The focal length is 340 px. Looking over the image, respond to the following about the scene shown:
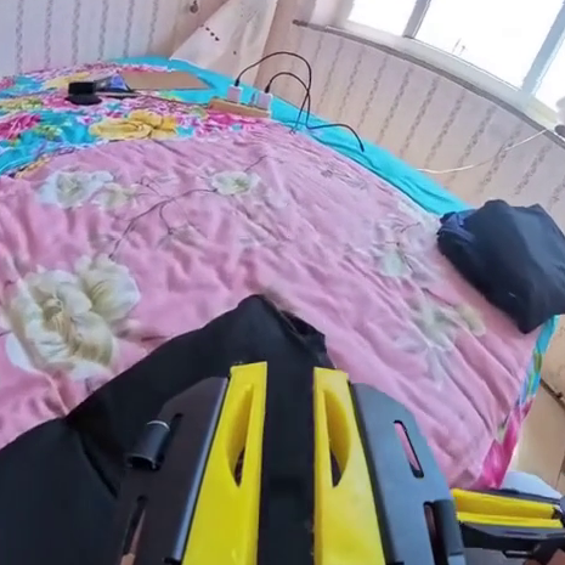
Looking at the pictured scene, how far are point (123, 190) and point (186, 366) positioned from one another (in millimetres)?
404

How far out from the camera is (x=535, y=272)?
0.558m

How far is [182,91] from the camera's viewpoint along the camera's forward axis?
4.035ft

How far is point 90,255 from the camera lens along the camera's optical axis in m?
0.459

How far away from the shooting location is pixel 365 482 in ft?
0.227

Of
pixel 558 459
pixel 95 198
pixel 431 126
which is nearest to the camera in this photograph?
pixel 95 198

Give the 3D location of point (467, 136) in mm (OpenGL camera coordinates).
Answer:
(870, 750, -1485)

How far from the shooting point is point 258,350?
355 mm

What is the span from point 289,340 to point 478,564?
15.97 inches

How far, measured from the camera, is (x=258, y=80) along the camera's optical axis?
81.66 inches

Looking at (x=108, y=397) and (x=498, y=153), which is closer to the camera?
(x=108, y=397)

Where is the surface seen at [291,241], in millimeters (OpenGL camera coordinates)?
(14, 71, -593)

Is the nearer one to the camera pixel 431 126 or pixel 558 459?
pixel 558 459

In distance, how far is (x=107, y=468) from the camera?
0.823ft

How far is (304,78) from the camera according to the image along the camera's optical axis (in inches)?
76.41

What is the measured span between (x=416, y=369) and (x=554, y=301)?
15.84 inches

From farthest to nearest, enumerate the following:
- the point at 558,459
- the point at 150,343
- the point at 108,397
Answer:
the point at 558,459
the point at 150,343
the point at 108,397

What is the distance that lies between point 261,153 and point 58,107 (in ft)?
2.318

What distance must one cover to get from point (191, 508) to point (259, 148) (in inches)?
35.41

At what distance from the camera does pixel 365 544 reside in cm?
5.4

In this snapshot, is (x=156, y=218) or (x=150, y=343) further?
(x=156, y=218)

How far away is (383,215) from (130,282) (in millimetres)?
571

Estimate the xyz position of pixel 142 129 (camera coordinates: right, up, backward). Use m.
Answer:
(-0.371, 0.430, -0.864)
